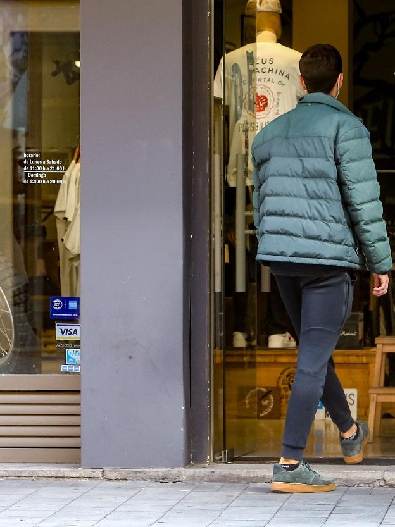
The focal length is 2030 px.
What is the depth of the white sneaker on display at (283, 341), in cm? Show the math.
Edges: (267, 341), (295, 341)
Actual size ≈ 15.9 cm
Size in the image = 295 - 267 = 28 px
Depth = focal length × actual size / size in the image = 2030 × 15.9 / 28 = 1152.8 cm
